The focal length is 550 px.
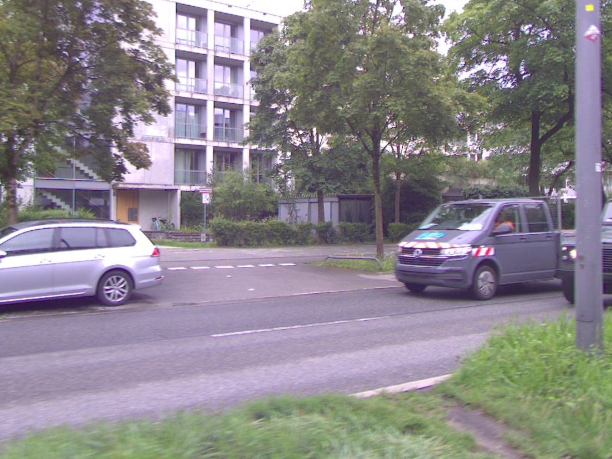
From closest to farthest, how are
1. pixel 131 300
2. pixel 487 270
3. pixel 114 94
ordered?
pixel 131 300 → pixel 114 94 → pixel 487 270

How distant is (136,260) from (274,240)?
45.1ft

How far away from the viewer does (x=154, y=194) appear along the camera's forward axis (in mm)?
35393

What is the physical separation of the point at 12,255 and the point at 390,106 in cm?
955

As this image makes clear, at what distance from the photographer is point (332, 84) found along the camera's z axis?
52.9 ft

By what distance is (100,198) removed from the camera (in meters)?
37.1

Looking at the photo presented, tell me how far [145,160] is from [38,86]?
2834 millimetres

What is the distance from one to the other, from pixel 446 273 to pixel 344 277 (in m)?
2.94

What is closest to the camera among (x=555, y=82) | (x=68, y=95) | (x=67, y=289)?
(x=67, y=289)

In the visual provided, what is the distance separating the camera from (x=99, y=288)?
30.7 feet

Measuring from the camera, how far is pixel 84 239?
30.3 feet

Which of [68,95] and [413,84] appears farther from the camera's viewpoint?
[413,84]

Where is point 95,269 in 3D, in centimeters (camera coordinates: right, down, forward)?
(-366, 67, 919)

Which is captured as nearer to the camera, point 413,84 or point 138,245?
point 138,245

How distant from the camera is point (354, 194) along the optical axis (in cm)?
3548

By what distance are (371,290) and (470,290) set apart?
1.91m

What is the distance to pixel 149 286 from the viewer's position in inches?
439

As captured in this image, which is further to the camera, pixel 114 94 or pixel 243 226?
pixel 243 226

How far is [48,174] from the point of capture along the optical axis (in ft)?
102

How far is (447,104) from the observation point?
14533mm

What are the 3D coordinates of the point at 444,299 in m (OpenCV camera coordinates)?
(2.54, 1.25, 10.72)

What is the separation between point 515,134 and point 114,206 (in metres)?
27.5

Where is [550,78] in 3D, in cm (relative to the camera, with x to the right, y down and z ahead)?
(763, -460, 1823)
